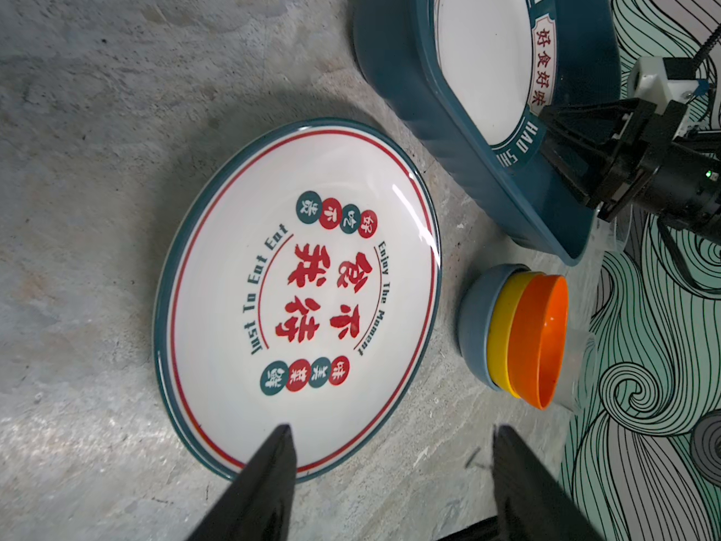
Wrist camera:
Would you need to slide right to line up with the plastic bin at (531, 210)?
yes
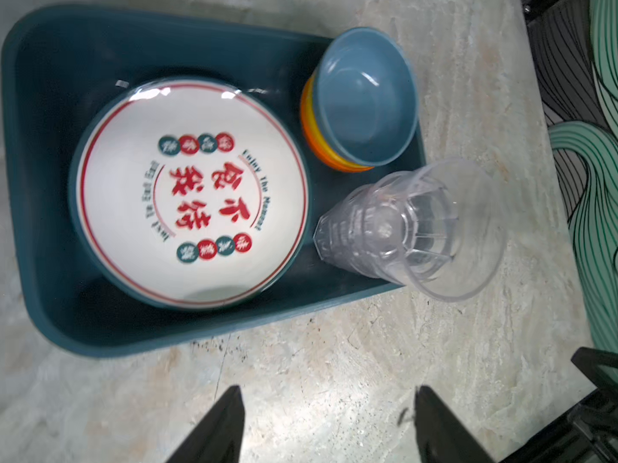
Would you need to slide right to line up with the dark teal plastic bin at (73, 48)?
no
